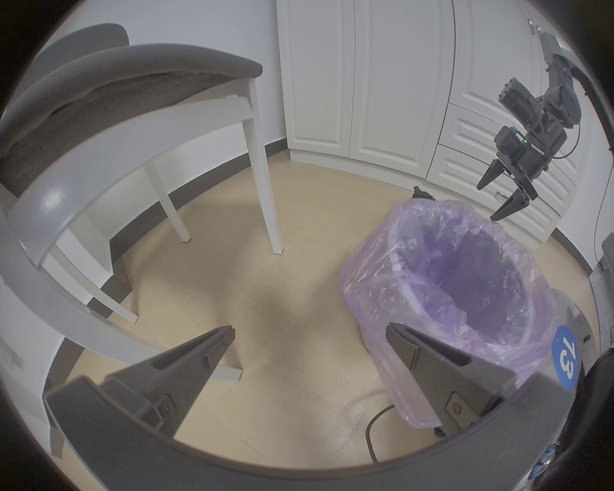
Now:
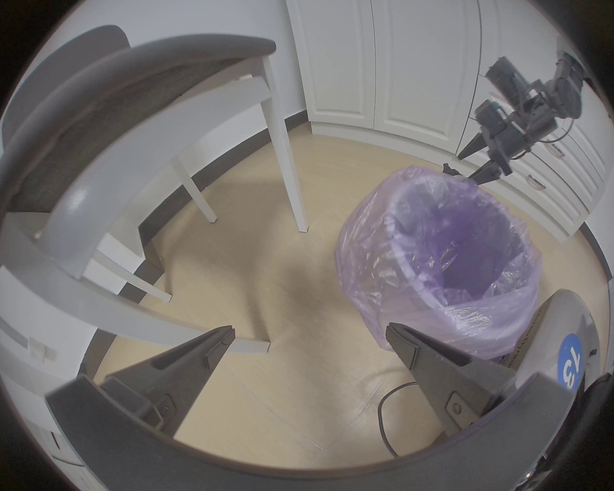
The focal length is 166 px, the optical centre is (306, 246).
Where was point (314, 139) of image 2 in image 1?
[292, 166]
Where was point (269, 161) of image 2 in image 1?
[247, 185]
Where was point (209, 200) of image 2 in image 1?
[184, 220]
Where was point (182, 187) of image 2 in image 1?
[158, 203]
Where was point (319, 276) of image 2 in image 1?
[294, 298]
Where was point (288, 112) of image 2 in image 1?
[268, 139]
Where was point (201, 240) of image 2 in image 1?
[172, 259]
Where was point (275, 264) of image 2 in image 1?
[248, 286]
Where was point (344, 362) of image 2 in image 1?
[324, 388]
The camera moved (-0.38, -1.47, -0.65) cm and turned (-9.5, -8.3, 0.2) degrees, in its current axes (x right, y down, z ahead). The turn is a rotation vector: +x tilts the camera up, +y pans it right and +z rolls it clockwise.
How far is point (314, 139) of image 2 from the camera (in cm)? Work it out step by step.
Match in image 1: (292, 166)
Lens distortion: too large to triangulate
Depth by eye ≈ 86.8 cm
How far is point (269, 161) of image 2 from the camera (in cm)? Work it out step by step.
Match in image 1: (247, 185)
Lens distortion: too large to triangulate
Depth by eye ≈ 78.7 cm
